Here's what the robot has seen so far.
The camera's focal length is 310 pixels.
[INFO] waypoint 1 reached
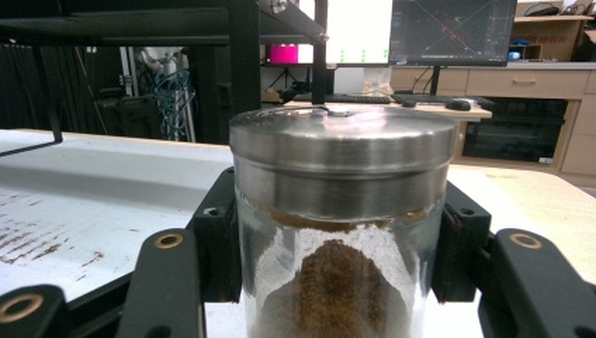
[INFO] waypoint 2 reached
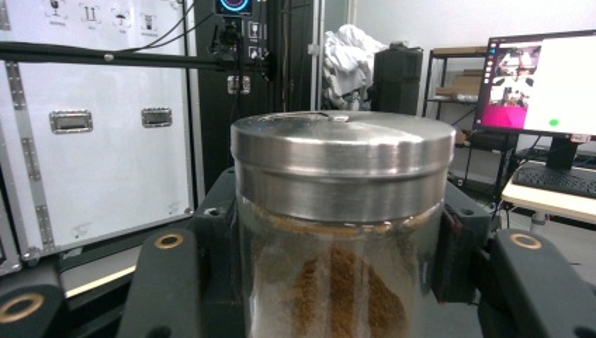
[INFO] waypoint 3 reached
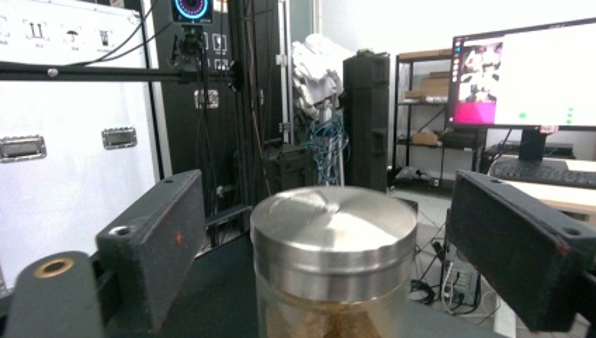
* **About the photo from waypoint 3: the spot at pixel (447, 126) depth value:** 129 cm
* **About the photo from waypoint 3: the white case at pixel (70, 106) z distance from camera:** 141 cm
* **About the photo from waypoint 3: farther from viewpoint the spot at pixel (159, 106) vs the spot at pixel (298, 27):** the spot at pixel (298, 27)
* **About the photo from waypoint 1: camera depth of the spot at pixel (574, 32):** 214 cm
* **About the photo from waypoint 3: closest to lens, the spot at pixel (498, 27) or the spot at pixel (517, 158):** the spot at pixel (517, 158)
